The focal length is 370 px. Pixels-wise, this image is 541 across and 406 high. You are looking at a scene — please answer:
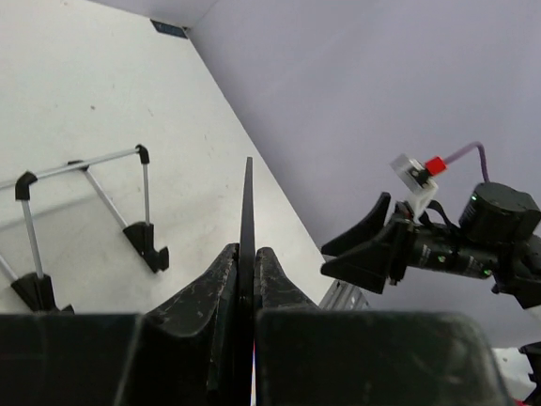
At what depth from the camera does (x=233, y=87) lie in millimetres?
910

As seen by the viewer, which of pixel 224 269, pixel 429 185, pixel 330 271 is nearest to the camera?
pixel 224 269

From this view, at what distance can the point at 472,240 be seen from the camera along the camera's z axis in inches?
17.11

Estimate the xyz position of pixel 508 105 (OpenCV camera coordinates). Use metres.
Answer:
(0.444, -0.181, 0.694)

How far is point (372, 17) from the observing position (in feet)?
2.46

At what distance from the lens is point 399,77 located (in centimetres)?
75.8

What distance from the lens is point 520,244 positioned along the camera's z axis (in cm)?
42.9

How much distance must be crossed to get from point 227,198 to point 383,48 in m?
0.44

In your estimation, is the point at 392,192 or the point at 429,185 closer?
the point at 429,185

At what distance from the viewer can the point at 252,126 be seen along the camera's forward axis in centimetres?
91.4

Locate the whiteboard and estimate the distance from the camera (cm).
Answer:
[195,191], 62.8 cm

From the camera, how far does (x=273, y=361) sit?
0.03 m

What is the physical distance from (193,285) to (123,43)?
694 millimetres

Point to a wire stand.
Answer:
[107,197]

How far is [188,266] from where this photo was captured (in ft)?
1.75

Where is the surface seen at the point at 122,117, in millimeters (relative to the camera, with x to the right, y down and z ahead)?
(-232, -133, 575)

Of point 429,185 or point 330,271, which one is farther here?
point 330,271

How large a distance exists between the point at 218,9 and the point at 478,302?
0.90 metres

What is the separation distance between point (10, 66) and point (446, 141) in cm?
74.5
